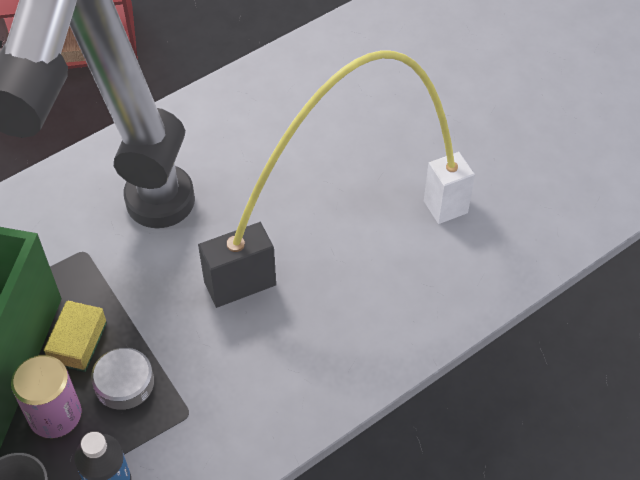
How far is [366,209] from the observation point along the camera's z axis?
1.719 metres

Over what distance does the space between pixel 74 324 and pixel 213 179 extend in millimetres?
354

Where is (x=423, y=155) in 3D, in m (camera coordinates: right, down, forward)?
(0.173, -0.141, 1.784)

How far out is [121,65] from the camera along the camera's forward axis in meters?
1.451

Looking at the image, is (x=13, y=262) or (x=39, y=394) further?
(x=13, y=262)

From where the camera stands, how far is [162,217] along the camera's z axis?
1671mm

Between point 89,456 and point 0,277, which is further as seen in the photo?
point 0,277

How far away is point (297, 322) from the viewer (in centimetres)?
159.6

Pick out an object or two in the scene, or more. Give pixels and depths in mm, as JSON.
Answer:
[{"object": "bottle", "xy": [101, 458], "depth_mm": 1353}, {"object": "can", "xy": [46, 396], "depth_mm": 1401}]

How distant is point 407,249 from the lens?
5.489ft

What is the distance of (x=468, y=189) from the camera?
1657 mm

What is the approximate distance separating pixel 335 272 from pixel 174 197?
282 millimetres

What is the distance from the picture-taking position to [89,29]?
1391mm

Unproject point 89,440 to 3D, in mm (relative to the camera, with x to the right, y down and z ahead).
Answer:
(-290, 253, 1348)

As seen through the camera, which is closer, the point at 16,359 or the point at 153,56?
the point at 16,359

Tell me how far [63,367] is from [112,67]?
40.8cm

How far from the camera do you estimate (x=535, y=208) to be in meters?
1.720

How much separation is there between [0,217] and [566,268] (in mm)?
896
